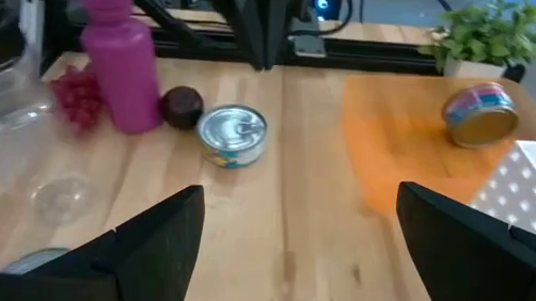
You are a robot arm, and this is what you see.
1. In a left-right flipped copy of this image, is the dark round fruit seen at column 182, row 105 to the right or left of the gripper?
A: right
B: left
A
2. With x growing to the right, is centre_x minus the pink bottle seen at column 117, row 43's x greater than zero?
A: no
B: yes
B
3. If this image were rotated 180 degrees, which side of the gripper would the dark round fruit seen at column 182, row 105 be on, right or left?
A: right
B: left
A
